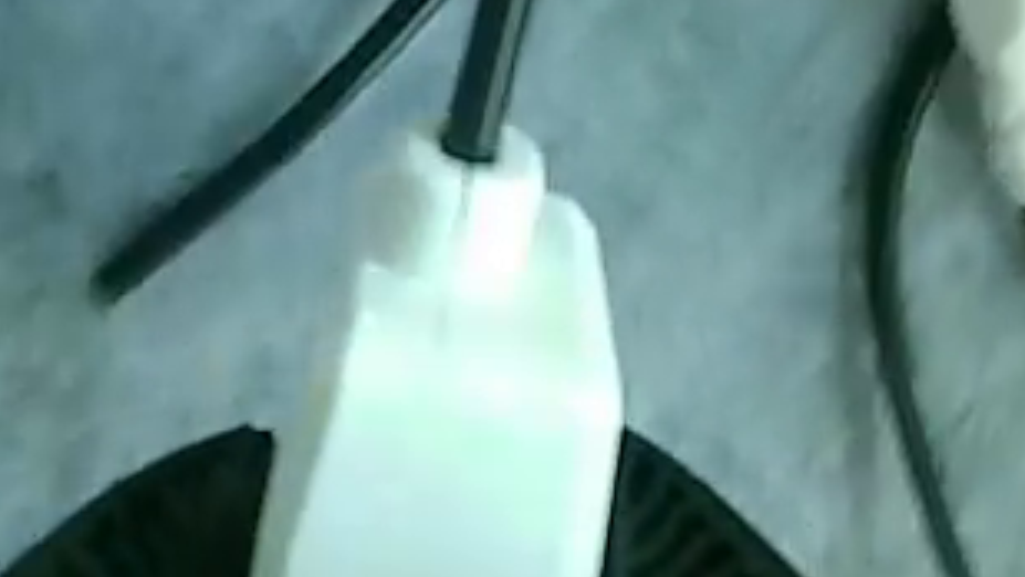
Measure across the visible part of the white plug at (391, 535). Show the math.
True size ≈ 2.5 cm
Edges: (259, 528), (606, 548)
Apparent size = √((606 - 259)² + (548 - 528)²) = 348 px
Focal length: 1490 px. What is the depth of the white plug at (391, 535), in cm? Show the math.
Distance from the camera = focal length × true size / apparent size = 1490 × 2.5 / 348 = 10.7 cm
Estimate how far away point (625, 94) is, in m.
0.166
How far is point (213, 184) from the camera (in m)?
0.156
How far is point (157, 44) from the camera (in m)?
0.152
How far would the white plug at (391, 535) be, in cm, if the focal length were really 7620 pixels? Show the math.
Distance from the camera = focal length × true size / apparent size = 7620 × 2.5 / 348 = 54.7 cm
